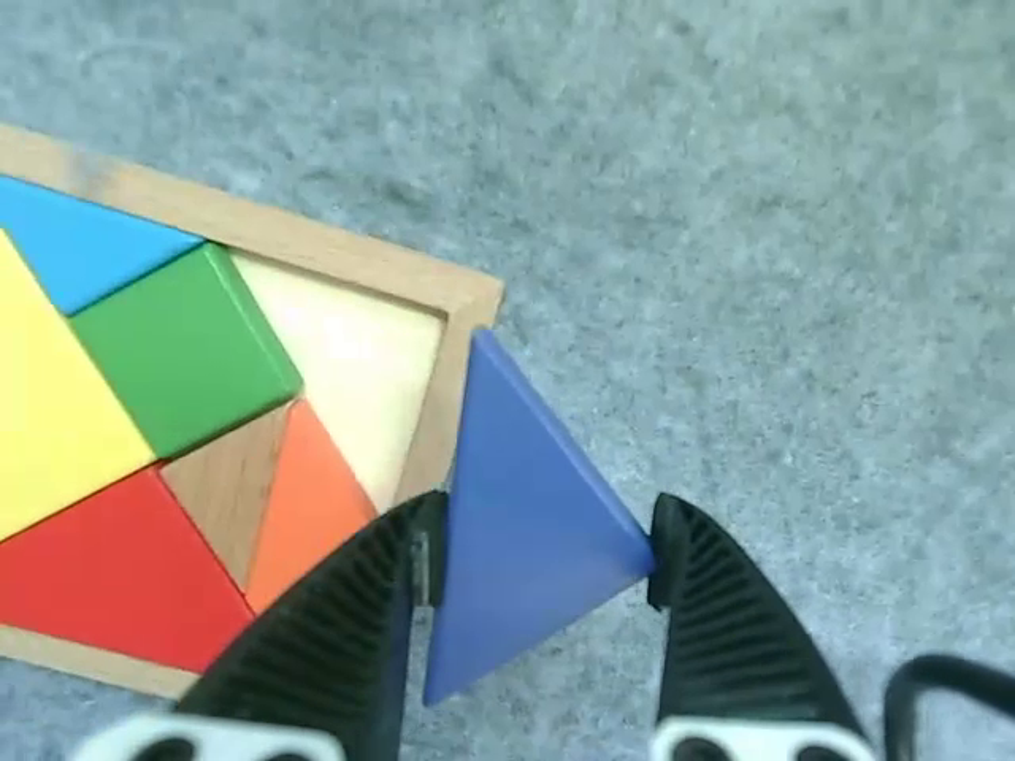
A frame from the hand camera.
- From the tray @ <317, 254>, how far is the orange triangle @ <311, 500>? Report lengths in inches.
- 2.2 inches
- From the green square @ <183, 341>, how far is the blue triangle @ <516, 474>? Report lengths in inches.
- 3.4 inches
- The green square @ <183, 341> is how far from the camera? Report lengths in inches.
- 6.0 inches
